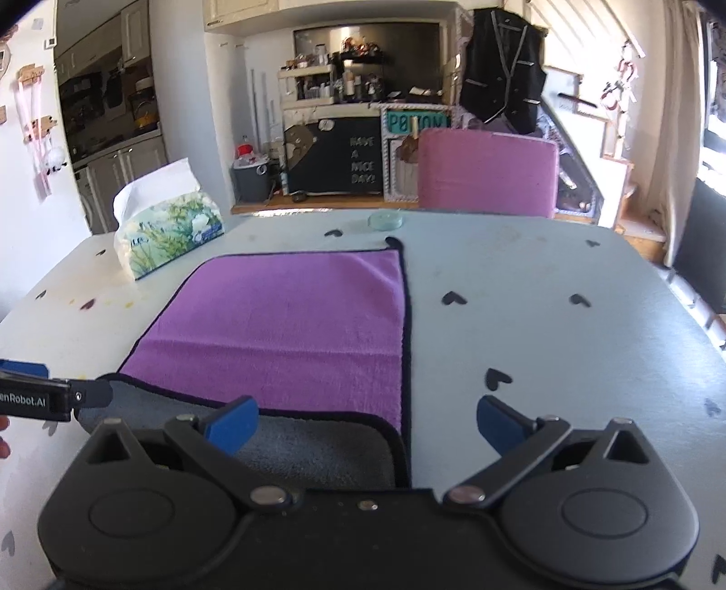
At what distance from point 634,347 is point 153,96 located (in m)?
2.677

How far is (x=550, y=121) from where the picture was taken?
1.461 metres

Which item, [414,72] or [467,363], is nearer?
[467,363]

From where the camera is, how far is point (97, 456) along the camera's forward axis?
0.060 m

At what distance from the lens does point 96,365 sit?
0.286 meters

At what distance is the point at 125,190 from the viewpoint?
395mm

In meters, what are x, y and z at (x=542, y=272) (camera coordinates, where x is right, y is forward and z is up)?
(0.222, 0.394, 0.054)

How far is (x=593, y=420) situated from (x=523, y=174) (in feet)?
5.324

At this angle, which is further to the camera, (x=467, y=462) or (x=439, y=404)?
(x=439, y=404)

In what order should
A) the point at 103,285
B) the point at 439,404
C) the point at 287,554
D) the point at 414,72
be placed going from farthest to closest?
the point at 414,72 > the point at 103,285 > the point at 439,404 > the point at 287,554

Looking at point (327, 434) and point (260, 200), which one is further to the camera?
point (260, 200)

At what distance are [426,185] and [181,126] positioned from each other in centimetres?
157.5

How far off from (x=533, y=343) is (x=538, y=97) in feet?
5.725

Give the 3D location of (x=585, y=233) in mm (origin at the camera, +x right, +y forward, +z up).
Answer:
(372, 488, 139)

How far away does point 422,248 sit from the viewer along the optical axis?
17.52 inches

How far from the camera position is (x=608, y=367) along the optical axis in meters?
0.263

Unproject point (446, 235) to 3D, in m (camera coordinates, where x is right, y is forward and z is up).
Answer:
(0.111, 0.474, 0.114)

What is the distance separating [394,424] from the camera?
9.24 inches

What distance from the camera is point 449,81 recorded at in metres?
1.536

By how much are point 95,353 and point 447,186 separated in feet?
5.244

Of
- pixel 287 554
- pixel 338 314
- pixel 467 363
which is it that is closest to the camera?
pixel 287 554

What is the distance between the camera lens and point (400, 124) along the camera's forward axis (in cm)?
161.7

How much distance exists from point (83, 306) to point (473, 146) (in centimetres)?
163.4
